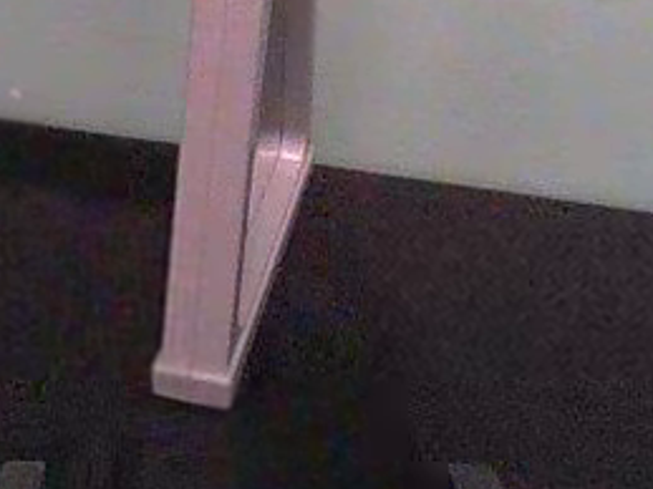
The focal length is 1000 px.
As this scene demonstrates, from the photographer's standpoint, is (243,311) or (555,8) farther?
(555,8)

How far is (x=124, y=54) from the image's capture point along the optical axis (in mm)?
455

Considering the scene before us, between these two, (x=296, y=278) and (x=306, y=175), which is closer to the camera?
(x=296, y=278)

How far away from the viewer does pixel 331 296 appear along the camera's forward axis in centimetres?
37.2

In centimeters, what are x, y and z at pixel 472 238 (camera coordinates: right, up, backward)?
(5.9, 0.3, -41.8)

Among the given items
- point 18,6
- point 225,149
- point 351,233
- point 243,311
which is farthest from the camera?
point 18,6

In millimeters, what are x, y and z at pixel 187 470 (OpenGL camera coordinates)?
(-41, -66, -291)

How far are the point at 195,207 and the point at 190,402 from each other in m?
0.06

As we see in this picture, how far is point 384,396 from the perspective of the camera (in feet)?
1.07

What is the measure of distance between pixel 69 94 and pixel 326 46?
0.13 metres

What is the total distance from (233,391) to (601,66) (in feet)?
0.71

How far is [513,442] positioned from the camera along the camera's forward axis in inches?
12.47

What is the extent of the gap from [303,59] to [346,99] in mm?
49

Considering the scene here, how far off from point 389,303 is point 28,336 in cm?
13.0

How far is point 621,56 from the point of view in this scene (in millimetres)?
422

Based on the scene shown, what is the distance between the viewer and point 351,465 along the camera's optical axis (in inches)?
11.86

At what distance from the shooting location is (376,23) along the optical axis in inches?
16.80

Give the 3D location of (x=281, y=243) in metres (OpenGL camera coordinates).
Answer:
(-0.018, 0.001, -0.381)

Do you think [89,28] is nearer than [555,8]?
No

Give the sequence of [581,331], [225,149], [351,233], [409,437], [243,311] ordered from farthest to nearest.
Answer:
[351,233]
[581,331]
[243,311]
[409,437]
[225,149]

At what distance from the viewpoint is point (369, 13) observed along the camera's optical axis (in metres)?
0.42

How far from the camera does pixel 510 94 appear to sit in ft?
1.43
